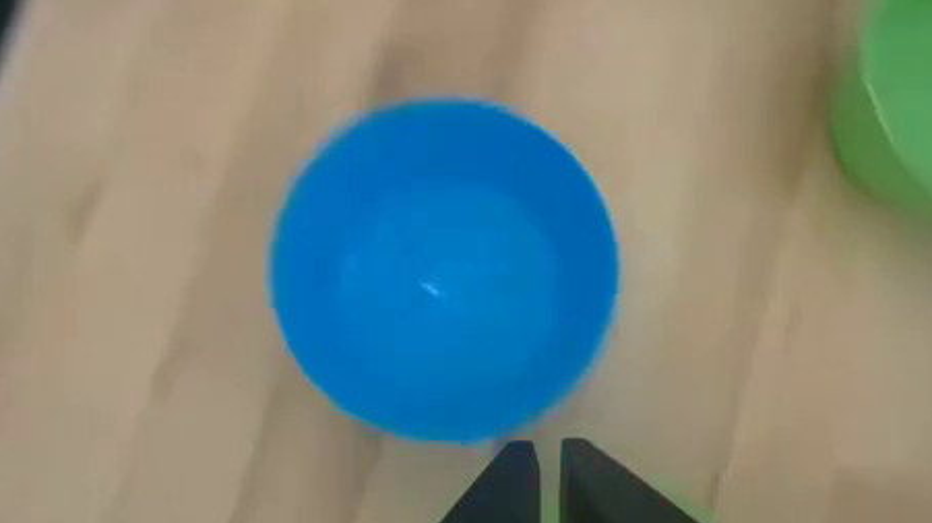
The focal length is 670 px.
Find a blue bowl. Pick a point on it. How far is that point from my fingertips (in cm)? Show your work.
Where the fingertips would meet: pixel (554, 468), depth ≈ 10.9 cm
Blue bowl: pixel (445, 255), depth ≈ 27.2 cm
Forward = object depth - fingertip depth = 27.2 - 10.9 = 16.3 cm
Right of the fingertips ≈ -2.8 cm
Down from the fingertips ≈ -5.8 cm
Distance = sqrt(forward^2 + right^2 + down^2) = sqrt(16.3^2 + (-2.8)^2 + (-5.8)^2) = 17.5 cm
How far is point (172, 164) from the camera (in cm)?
27.3
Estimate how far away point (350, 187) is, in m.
0.249
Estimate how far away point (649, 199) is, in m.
0.281
